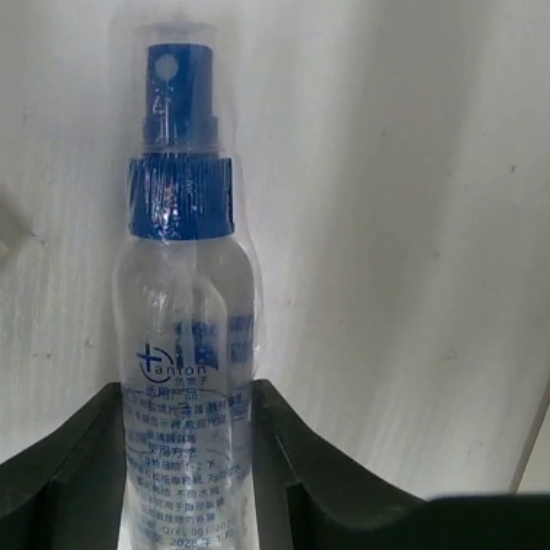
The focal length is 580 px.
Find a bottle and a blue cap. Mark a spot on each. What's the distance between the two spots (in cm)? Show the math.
Bottle: at (184, 275), depth ≈ 11.9 cm
Blue cap: at (181, 181), depth ≈ 11.5 cm
Difference across the image ≈ 1.9 cm
Depth difference = 11.9 - 11.5 = 0.4 cm
Straight-line distance = √(difference across the image² + depth difference²) = √(1.9² + 0.4²) = 1.9 cm
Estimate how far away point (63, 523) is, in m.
0.081
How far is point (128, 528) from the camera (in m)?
0.165
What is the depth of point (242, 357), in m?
0.131
